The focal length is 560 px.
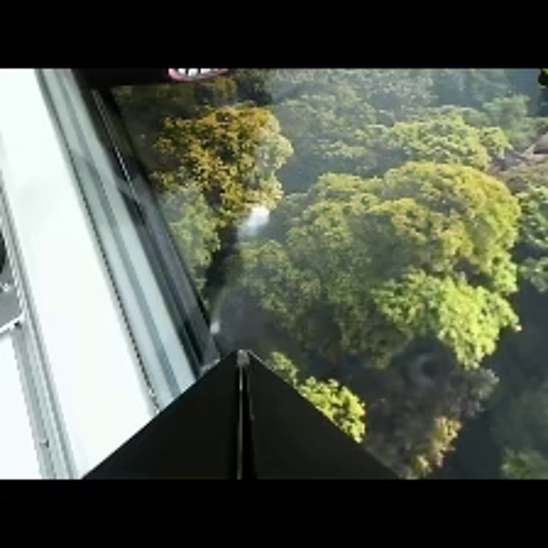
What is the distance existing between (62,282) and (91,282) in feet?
0.114

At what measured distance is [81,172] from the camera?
0.607 meters

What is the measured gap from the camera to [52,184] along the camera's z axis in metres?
0.607

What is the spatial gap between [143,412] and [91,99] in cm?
39.4

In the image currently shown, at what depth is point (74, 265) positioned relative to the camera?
1.793 ft

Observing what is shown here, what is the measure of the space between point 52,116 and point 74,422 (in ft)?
1.245

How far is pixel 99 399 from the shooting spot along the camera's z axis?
47.2cm

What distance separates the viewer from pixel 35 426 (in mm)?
488

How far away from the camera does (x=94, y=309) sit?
0.514 metres

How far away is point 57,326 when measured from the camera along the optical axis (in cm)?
52.2

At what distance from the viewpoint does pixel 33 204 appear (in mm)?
606

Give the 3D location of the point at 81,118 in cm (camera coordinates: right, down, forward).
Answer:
(-17.8, -21.2, 64.4)

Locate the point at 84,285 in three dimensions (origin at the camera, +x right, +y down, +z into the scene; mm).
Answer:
(-145, -18, 533)

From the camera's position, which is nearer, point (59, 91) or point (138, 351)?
point (138, 351)

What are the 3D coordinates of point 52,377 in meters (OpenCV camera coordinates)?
(-0.165, 0.066, 0.500)

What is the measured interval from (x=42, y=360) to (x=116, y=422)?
0.105 meters

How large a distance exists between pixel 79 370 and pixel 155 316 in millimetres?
82

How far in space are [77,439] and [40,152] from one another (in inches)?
13.49

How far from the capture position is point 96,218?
0.567 m

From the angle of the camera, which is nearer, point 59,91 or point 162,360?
point 162,360
